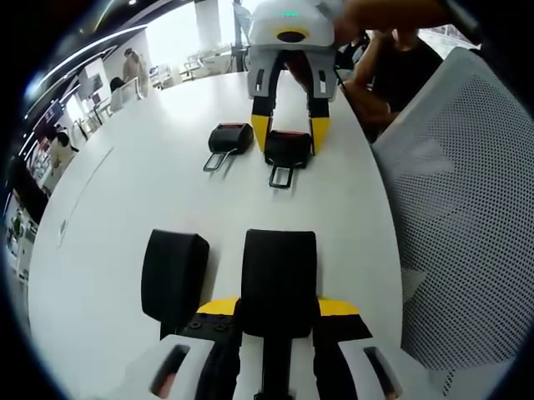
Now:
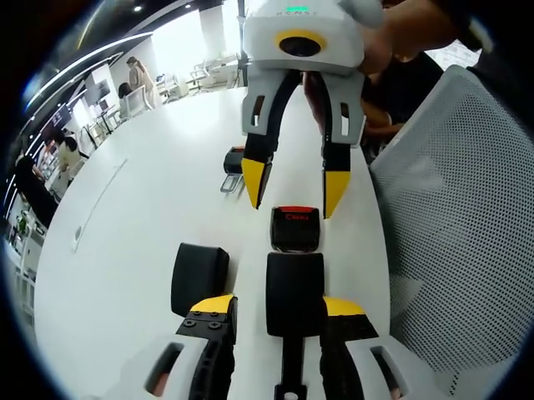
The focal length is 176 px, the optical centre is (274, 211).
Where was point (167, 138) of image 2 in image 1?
[154, 124]
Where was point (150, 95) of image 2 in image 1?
[143, 86]
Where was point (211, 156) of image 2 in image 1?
[197, 137]
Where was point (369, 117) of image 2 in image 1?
[366, 105]
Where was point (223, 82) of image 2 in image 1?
[216, 73]
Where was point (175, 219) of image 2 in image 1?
[155, 205]
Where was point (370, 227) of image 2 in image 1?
[373, 213]
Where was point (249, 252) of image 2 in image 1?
[233, 239]
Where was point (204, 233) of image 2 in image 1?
[184, 219]
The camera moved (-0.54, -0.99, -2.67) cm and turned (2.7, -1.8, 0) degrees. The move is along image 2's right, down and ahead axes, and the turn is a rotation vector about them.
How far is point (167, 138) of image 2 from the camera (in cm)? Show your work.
Match in image 1: (154, 124)
Lens distortion: too large to triangulate
Depth ~ 33.6 cm
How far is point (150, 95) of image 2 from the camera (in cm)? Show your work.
Match in image 1: (143, 86)
Lens distortion: too large to triangulate
Depth ~ 187.5 cm
